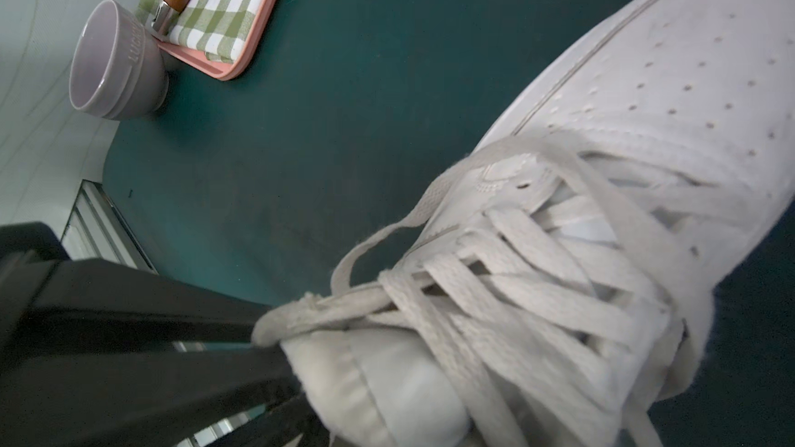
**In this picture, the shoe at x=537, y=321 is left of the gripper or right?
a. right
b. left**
a.

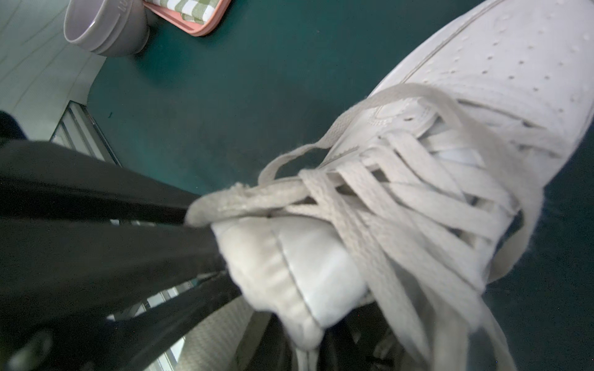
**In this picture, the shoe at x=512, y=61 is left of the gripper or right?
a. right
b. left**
a.

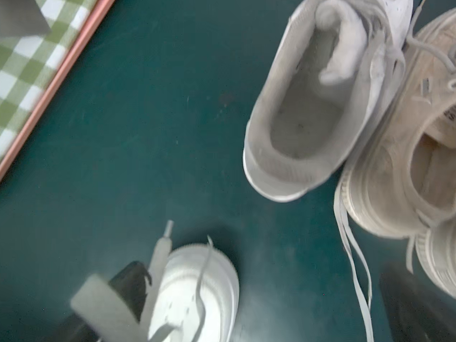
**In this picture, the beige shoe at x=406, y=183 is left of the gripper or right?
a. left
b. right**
b.

